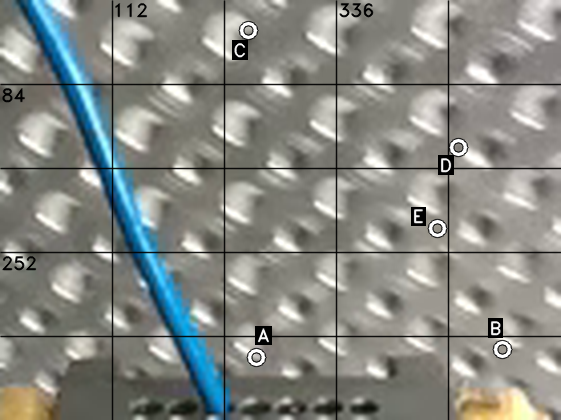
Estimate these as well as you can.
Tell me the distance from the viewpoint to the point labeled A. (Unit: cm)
Around 28.5 cm
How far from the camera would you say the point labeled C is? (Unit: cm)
Around 23.5 cm
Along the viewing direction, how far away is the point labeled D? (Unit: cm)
Around 25.1 cm
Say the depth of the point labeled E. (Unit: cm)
Around 26.3 cm
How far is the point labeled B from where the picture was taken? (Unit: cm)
Around 28.4 cm
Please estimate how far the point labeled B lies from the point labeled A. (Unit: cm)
Around 5.7 cm
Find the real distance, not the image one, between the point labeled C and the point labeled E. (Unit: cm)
Around 6.2 cm
